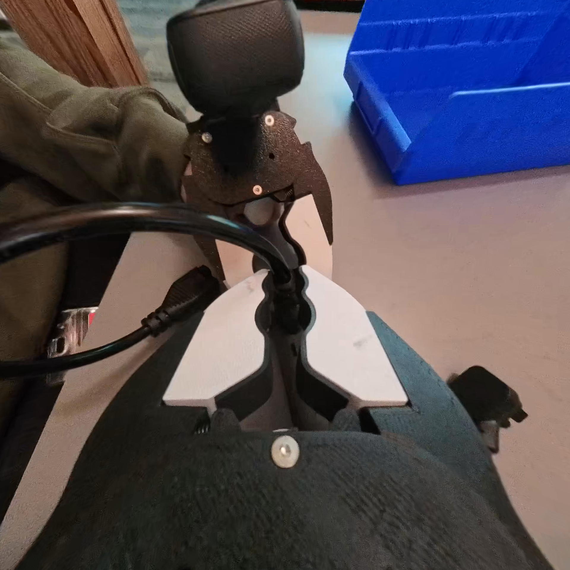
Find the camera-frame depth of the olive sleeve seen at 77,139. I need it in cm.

20.5 centimeters

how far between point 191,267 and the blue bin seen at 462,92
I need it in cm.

27.4 centimeters

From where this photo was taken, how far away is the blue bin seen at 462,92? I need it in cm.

18.9 centimeters

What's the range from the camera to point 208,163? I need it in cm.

15.0 centimeters

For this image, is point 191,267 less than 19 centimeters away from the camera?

no

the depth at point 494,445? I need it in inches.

5.9 inches

